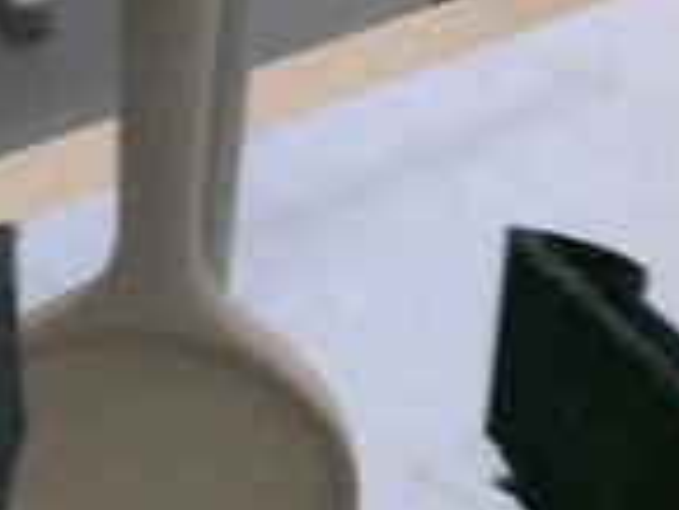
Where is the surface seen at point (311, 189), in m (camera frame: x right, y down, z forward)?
(-0.016, -0.032, 0.497)

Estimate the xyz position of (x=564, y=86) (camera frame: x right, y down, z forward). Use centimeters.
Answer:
(12.2, -9.5, 60.4)

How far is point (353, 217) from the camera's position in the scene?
19.10 inches

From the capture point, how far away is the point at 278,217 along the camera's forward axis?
1.567 ft

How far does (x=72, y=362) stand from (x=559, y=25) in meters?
0.53

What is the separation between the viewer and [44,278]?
425 mm

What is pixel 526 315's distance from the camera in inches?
4.31

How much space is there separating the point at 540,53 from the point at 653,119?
0.08 m

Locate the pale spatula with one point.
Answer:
(175, 423)

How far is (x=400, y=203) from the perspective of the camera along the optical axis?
499 millimetres

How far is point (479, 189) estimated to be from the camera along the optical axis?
51.6 centimetres

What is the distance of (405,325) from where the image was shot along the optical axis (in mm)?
436

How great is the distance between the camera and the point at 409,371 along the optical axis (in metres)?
0.41
